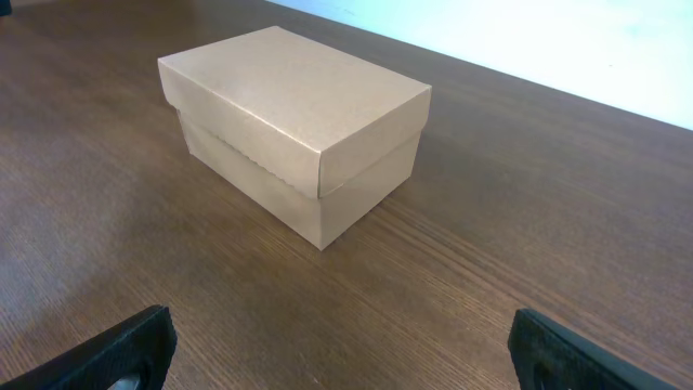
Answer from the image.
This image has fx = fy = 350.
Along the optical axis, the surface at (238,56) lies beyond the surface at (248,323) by 0.074 m.
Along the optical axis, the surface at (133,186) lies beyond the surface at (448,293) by 0.068 m.
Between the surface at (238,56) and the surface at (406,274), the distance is 0.239 m.
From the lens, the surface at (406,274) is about 0.277 m away.
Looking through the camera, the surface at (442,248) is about 0.298 m away.
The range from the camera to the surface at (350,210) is 0.291 m.
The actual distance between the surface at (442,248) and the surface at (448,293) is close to 0.043 m.
